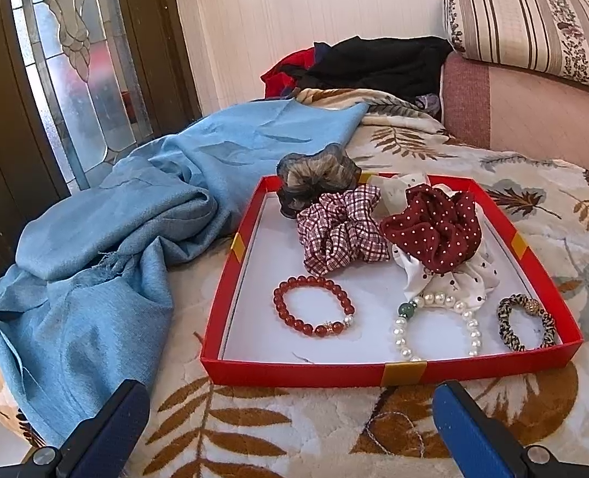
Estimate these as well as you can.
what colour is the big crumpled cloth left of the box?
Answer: light blue
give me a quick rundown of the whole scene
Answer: A shallow red-rimmed box holding hair scrunchies and beaded accessories sits on a leaf-patterned cover. Blue fabric is bunched up on the left by a glass-panelled door, and dark and red cloth is piled at the back near a patterned cushion. Two gripper fingers poke in at the bottom edge.
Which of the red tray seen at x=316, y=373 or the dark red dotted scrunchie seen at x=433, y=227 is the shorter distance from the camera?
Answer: the red tray
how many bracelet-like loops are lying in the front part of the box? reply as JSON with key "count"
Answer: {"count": 3}
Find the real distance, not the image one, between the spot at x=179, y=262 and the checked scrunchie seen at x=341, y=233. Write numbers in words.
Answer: sixteen centimetres
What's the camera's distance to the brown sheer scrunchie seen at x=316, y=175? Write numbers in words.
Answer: thirty-two centimetres
